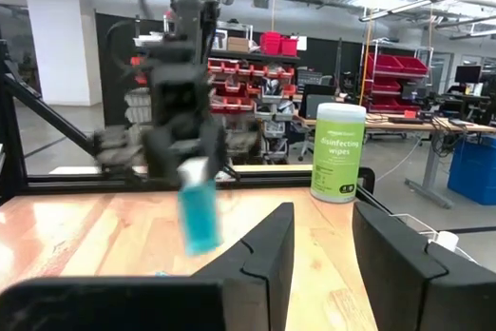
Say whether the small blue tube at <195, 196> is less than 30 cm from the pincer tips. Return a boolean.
true
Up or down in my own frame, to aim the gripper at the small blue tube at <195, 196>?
down
